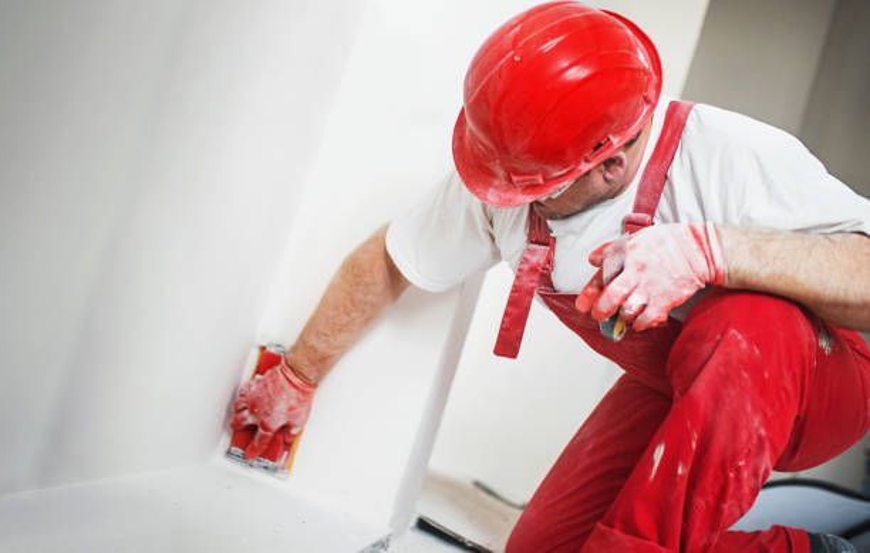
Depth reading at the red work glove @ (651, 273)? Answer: 44.1 inches.
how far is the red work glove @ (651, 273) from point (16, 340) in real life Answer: About 28.4 inches apart.
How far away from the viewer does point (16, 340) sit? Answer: I'd say 41.6 inches.
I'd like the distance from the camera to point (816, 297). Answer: The camera is 43.9 inches from point (816, 297).
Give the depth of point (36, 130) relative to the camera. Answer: About 39.5 inches from the camera.
